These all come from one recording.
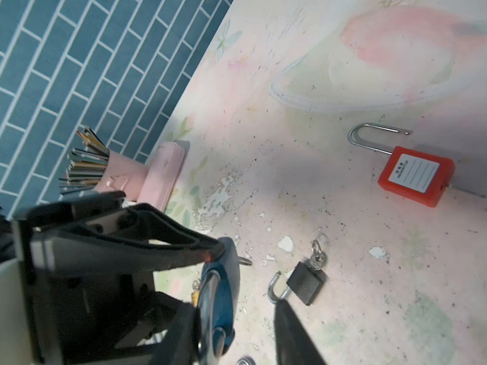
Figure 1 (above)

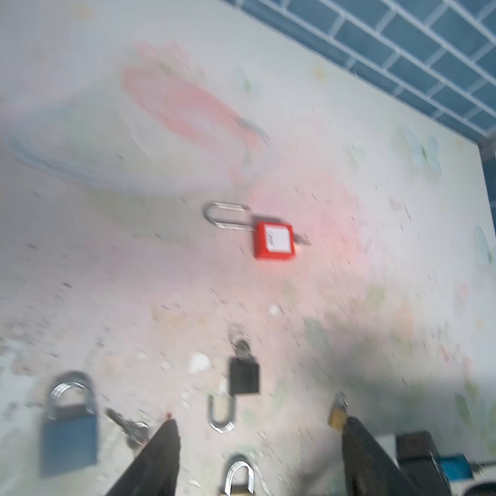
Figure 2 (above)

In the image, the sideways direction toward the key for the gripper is left.
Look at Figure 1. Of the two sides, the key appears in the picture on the right.
